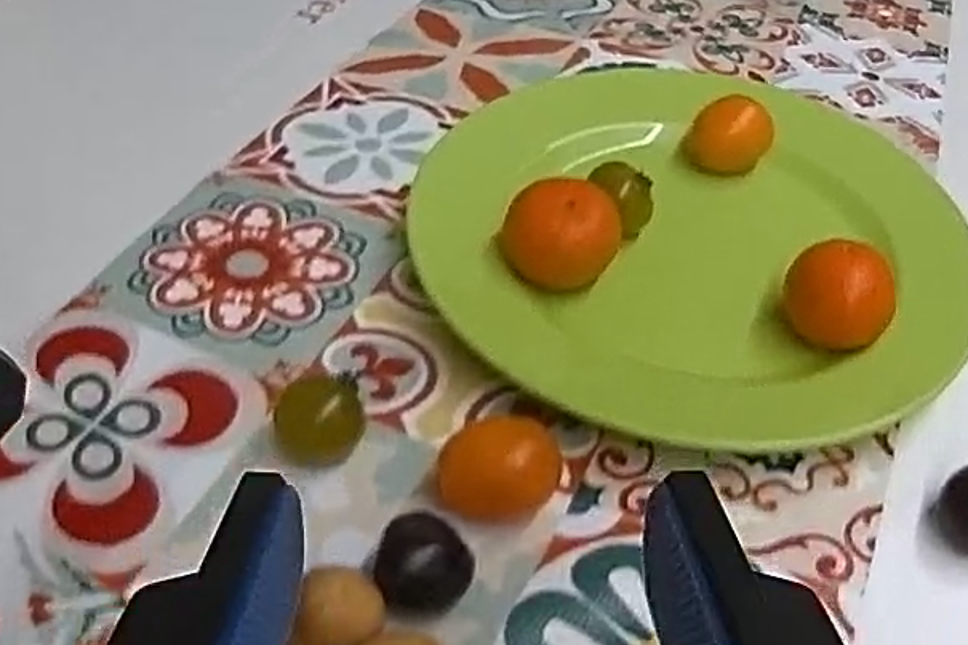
Considering true physical size, which is larger: the dark fruit seen at (420, 564) or the orange seen at (837, 295)? Answer in JSON.
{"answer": "orange"}
Horizontally in the photo, is the path from the dark fruit seen at (420, 564) to the orange seen at (837, 295) to the right or to the left? Answer in JSON.
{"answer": "right"}
The orange seen at (837, 295) won't move. To reach it, does the dark fruit seen at (420, 564) go up or down in the image? Answer in JSON.
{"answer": "up"}
in this photo, which way does the green plate seen at (677, 354) have to slide to end up at the dark fruit seen at (420, 564): right or left? Answer in JSON.
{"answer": "left"}
In the image, to move the green plate seen at (677, 354) to the dark fruit seen at (420, 564), is the direction down or up? Answer in JSON.
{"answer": "down"}
